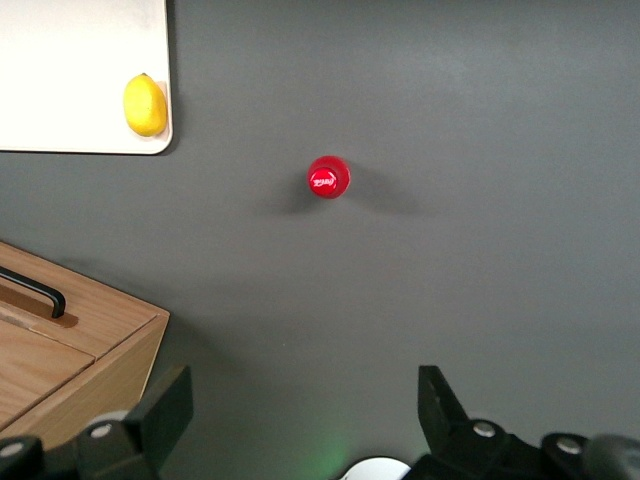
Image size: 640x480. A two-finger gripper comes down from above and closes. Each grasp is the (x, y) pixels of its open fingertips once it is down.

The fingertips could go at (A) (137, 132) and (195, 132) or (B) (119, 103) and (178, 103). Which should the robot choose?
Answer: B

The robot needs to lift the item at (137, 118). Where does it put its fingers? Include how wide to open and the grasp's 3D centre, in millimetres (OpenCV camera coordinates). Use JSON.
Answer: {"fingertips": [[121, 105], [177, 107]], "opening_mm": 82, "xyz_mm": [-251, -191, 547]}

